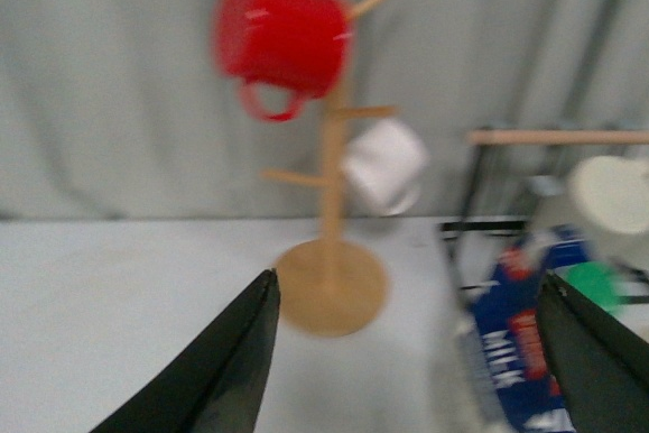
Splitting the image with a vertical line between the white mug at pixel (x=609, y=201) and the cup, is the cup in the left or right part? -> Left
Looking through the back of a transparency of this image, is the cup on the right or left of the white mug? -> Right
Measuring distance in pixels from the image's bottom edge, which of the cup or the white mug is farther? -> The cup
